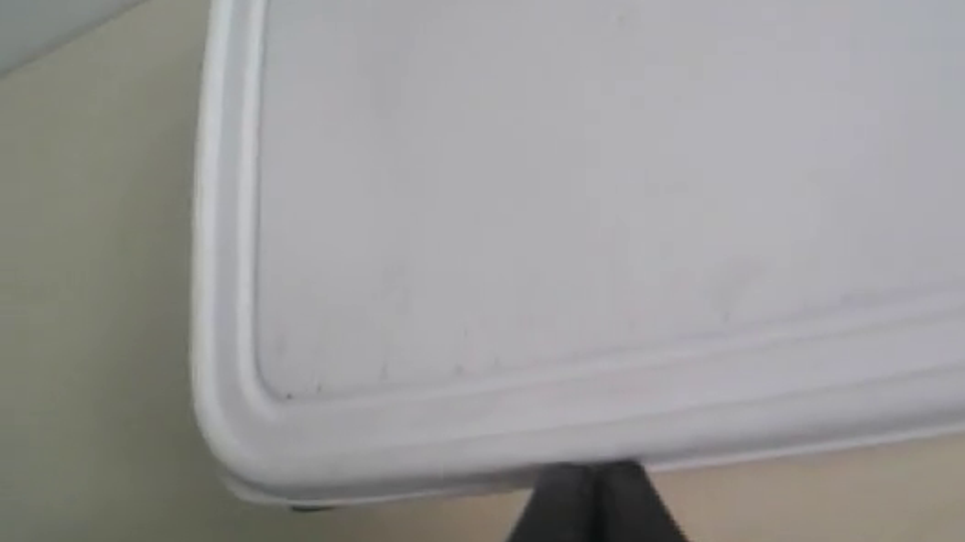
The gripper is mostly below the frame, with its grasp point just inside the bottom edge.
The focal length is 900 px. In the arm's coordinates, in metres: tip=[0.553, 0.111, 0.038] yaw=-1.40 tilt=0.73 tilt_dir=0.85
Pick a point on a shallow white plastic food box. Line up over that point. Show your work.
Shallow white plastic food box: pixel (641, 149)
Where the gripper would land: (765, 510)
Error right in the picture ≈ 0.001 m
Error up in the picture ≈ 0.058 m
Picture right, in the arm's axes = (cos(yaw), sin(yaw)) = (cos(-1.40), sin(-1.40)) = (0.170, -0.985)
Picture up, in the arm's axes = (-sin(yaw), cos(yaw)) = (0.985, 0.170)
Move = error right × picture right + error up × picture up = 0.001 × (0.170, -0.985) + 0.058 × (0.985, 0.170) = (0.057, 0.009) m
Target = tip + move = (0.553, 0.111) + (0.057, 0.009) = (0.610, 0.120) m
Length of the move = √(0.057² + 0.009²) = 0.058 m
Lined up before the move (within 0.02 m)? 0.058 ≥ 0.02, so no
